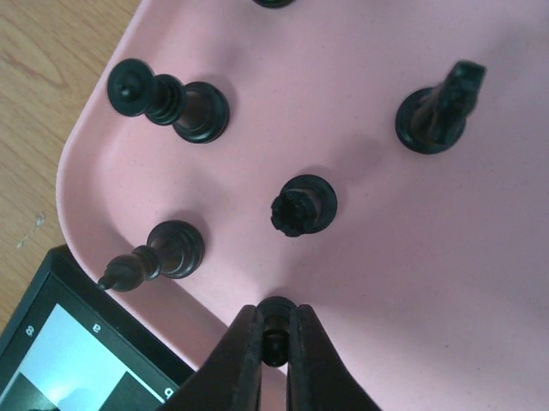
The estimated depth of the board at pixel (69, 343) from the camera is 11.3 cm.
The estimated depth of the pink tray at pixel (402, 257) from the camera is 9.8 cm.
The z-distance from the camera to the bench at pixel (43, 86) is 12.5 cm.
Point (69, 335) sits 11.2 cm from the camera.
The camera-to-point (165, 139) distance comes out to 11.2 cm.
